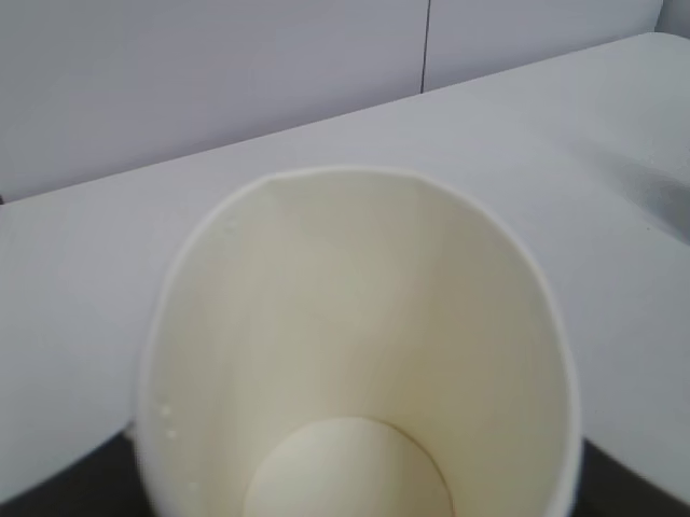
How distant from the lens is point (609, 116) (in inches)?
19.12

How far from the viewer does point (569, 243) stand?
0.340 m

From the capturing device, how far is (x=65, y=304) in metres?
0.295

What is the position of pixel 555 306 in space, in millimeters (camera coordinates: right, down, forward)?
(106, 33, 269)

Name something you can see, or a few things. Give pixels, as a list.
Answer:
- cup [356,355]

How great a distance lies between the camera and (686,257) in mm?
330

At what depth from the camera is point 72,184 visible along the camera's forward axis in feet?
1.321

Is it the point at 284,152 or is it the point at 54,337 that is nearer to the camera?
the point at 54,337

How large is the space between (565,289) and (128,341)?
0.241 m

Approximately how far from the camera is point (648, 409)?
0.243 meters

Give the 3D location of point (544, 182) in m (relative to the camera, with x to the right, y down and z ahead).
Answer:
(0.149, -0.044, 0.398)

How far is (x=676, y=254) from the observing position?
0.332m

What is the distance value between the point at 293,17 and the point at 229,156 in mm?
122

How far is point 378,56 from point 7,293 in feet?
1.154

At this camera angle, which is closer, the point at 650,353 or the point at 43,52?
the point at 650,353

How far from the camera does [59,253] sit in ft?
1.082

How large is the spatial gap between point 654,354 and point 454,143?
0.766ft

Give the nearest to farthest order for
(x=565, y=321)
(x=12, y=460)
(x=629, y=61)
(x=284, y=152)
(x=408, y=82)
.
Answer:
1. (x=12, y=460)
2. (x=565, y=321)
3. (x=284, y=152)
4. (x=408, y=82)
5. (x=629, y=61)
